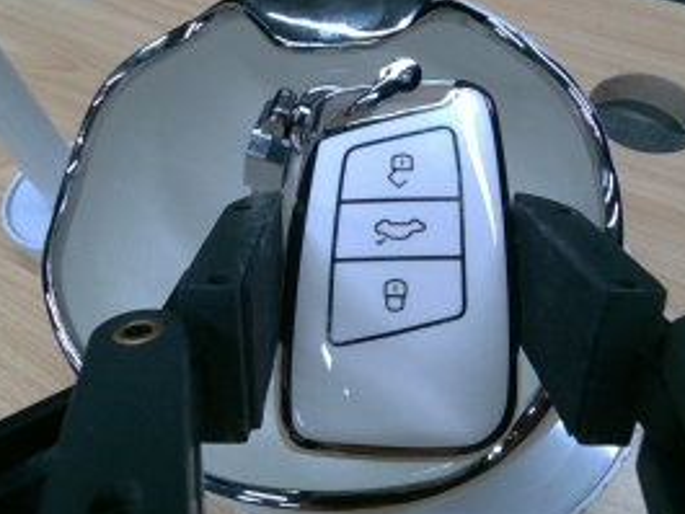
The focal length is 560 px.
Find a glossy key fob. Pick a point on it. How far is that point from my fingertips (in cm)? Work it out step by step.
Where the fingertips would meet: pixel (395, 251), depth ~ 11.2 cm
Glossy key fob: pixel (399, 373), depth ~ 8.9 cm
Forward = object depth - fingertip depth = 8.9 - 11.2 = -2.3 cm
Right of the fingertips ~ -0.1 cm
Down from the fingertips ~ 1.8 cm
Distance = sqrt(forward**2 + right**2 + down**2) = sqrt((-2.3)**2 + (-0.1)**2 + 1.8**2) = 2.9 cm
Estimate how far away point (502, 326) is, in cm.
9.0
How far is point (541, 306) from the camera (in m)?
0.087
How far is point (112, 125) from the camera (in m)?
0.141
